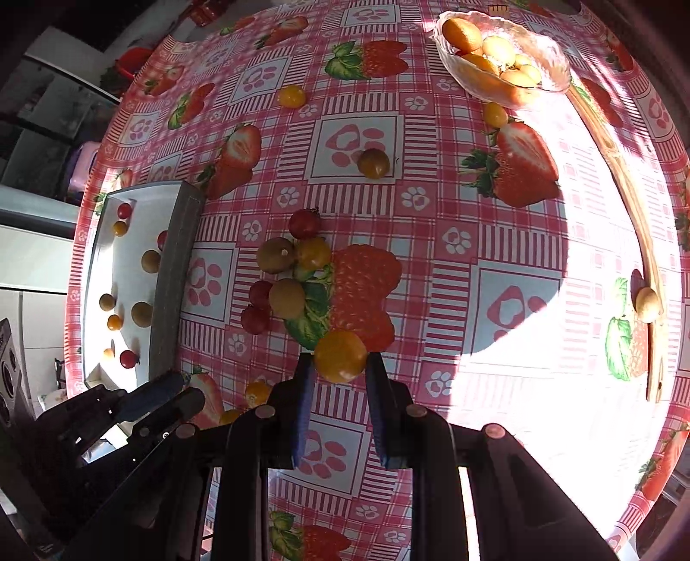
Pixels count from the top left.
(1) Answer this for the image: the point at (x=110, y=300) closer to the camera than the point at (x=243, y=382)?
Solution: no
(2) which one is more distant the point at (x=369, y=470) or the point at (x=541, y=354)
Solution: the point at (x=369, y=470)
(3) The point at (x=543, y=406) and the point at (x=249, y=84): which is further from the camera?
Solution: the point at (x=249, y=84)
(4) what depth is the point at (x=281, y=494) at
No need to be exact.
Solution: 0.18 m
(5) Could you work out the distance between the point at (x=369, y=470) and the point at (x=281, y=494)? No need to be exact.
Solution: 0.09 m
